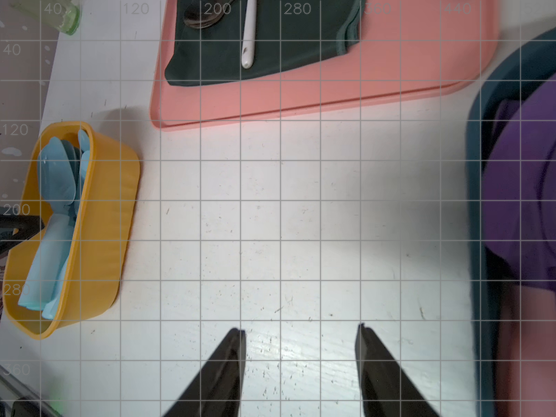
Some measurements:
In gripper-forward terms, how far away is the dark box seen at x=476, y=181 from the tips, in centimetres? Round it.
5
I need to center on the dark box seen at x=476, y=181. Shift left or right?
right
